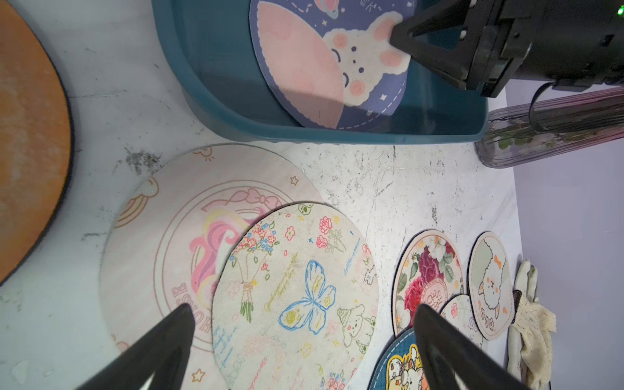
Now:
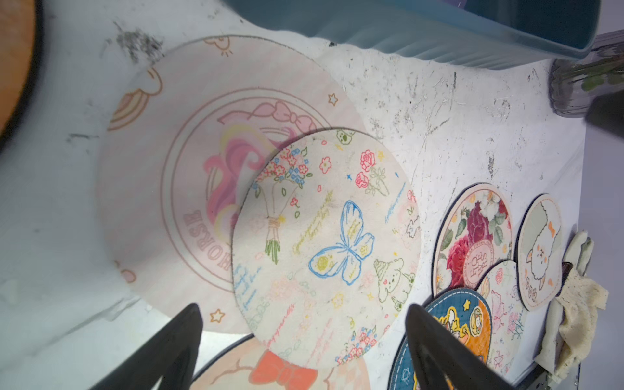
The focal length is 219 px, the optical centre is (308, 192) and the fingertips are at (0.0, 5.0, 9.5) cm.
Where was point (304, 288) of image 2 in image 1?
[275, 341]
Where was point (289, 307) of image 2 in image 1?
[262, 360]
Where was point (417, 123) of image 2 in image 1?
[366, 189]
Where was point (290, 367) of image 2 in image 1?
out of view
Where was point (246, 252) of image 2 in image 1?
[224, 314]
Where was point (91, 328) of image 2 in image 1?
out of view
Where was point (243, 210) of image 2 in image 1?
[222, 279]
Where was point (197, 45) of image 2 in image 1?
[187, 156]
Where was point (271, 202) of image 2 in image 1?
[245, 270]
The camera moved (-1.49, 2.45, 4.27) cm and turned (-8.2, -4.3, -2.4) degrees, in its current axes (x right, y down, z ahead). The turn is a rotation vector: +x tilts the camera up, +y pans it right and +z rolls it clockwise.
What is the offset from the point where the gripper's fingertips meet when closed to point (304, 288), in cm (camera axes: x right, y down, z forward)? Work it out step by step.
Same point in image 1: (275, 341)
Lens distortion: small
With the camera's turn undone = (275, 341) rotated by (8.2, 4.3, 2.4) degrees = (289, 297)
Shift in x = 289 - 304 = -15 px
Pixels from centre = 289 - 308 = -19 px
Depth = (focal length * move right - pixels from centre * move ahead) / shift = (219 * (-1.49) - (-19) * 4.27) / (-15) = (-326.31 - (-81.13)) / (-15) = -245.18 / (-15) = 16.3 cm
Right of the camera: about -0.3 cm
Down from the camera: about 6.7 cm
From the fingertips = (right, down, depth) - fingertips = (-0.3, 6.7, 16.3) - (0.0, 5.0, 9.5) = (-0.3, 1.7, 6.8) cm
Would the fingertips close on that exact spot? no
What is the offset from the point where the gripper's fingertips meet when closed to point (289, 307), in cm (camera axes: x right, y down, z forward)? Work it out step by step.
Same point in image 1: (262, 360)
Lens distortion: small
With the camera's turn undone = (262, 360) rotated by (8.2, 4.3, 2.4) degrees = (277, 312)
Shift in x = 277 - 289 = -12 px
Pixels from centre = 277 - 308 = -31 px
Depth = (focal length * move right - pixels from centre * move ahead) / shift = (219 * (-1.49) - (-31) * 4.27) / (-12) = (-326.31 - (-132.37)) / (-12) = -193.94 / (-12) = 16.2 cm
Right of the camera: about -1.4 cm
Down from the camera: about 8.0 cm
From the fingertips = (right, down, depth) - fingertips = (-1.4, 8.0, 16.2) - (0.0, 5.0, 9.5) = (-1.4, 3.0, 6.7) cm
Would the fingertips close on that exact spot? no
